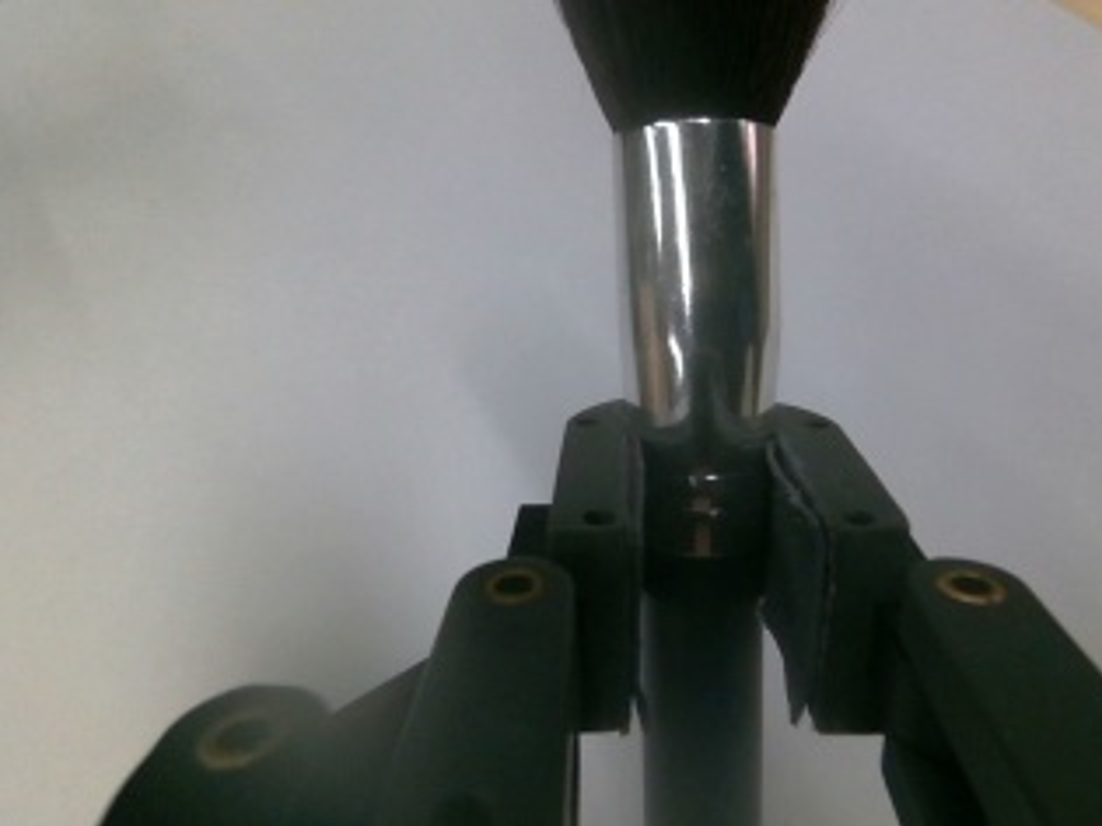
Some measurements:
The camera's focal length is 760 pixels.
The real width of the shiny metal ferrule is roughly 0.015 metres.
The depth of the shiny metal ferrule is 0.071 metres.
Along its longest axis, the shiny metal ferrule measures 0.030 metres.
